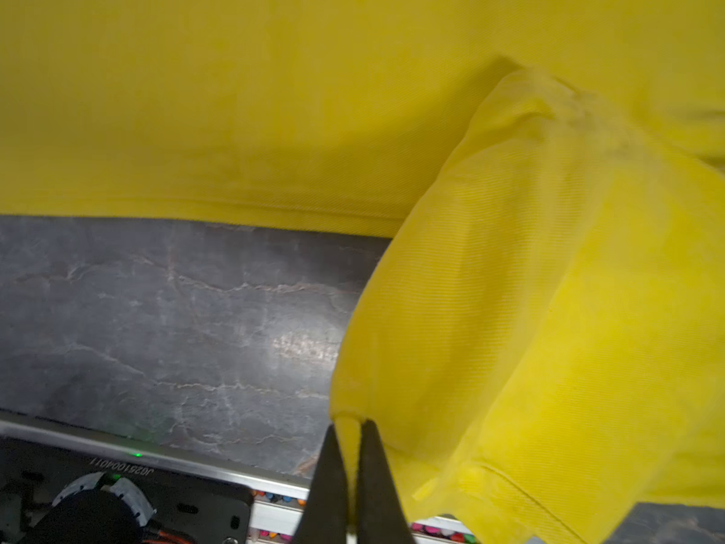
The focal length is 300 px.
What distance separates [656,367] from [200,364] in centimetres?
28.5

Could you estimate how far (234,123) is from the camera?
0.186 meters

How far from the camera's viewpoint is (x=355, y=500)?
67mm

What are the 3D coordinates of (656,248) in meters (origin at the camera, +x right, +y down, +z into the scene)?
(0.164, -0.013, 0.181)

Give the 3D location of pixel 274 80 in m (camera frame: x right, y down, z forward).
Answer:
(-0.054, -0.110, 0.183)

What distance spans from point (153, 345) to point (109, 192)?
0.326ft

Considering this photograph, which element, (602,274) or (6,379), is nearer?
(602,274)

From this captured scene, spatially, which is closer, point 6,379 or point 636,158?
point 636,158

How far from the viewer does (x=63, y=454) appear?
8.73 inches

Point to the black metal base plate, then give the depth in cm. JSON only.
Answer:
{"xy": [22, 465], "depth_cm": 20.6}

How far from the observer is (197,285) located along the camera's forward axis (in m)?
0.200

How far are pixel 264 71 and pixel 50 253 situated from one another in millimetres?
182

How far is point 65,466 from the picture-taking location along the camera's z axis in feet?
0.688

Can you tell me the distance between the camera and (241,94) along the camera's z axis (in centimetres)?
18.3

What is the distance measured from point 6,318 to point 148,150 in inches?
5.94

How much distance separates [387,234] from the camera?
0.200 meters

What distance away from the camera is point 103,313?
199mm
